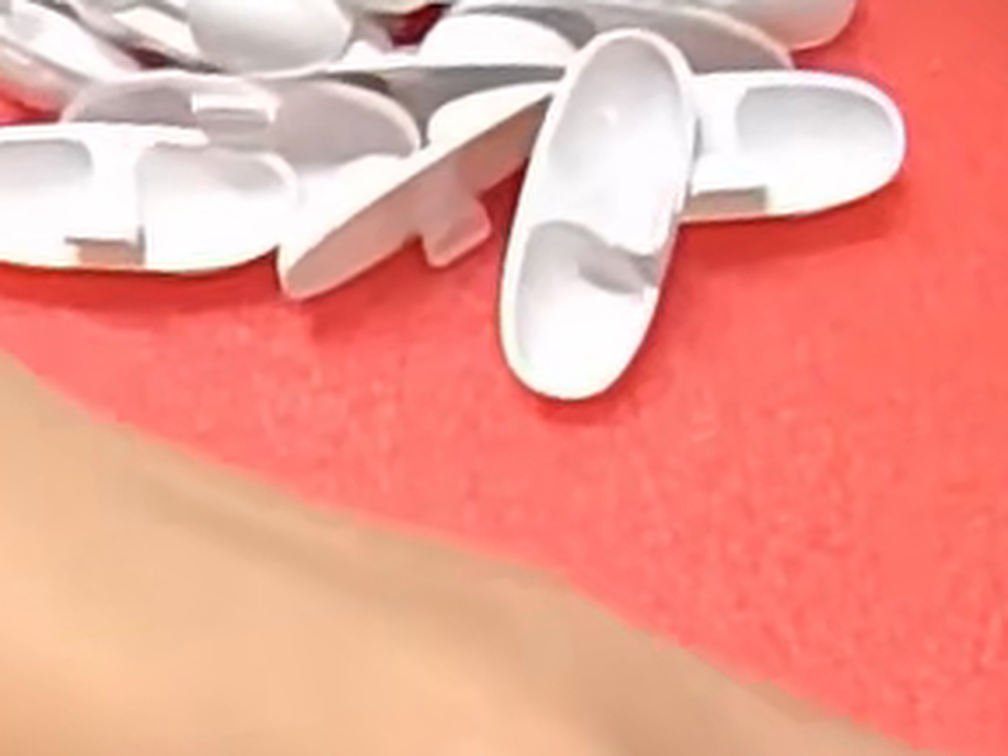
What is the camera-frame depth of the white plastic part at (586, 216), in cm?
32.5
